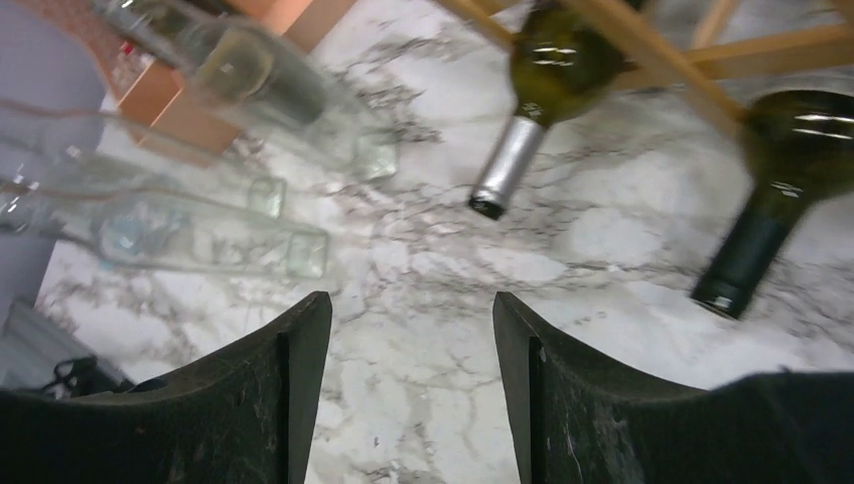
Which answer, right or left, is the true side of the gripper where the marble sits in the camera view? right
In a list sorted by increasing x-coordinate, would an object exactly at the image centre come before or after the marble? before
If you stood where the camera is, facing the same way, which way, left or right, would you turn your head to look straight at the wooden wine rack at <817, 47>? right
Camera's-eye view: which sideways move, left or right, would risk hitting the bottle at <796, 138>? right
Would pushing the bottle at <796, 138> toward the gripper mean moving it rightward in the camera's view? no
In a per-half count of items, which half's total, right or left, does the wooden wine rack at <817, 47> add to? right
